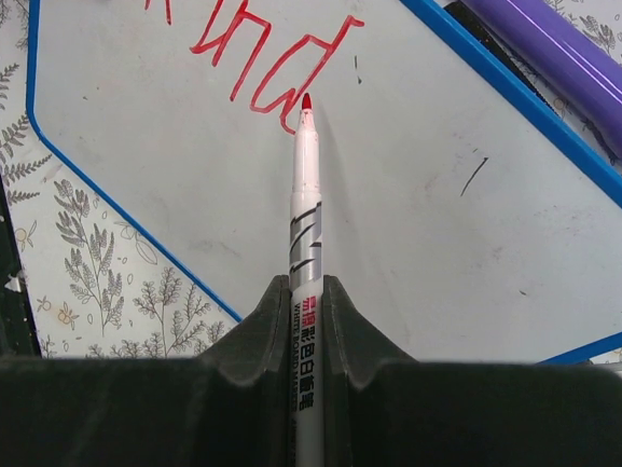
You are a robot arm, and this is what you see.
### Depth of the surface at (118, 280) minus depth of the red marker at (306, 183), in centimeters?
Around 15.7 cm

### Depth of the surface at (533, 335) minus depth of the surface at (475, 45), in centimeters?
Around 4.7 cm

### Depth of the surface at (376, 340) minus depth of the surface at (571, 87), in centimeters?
Around -19.8 cm

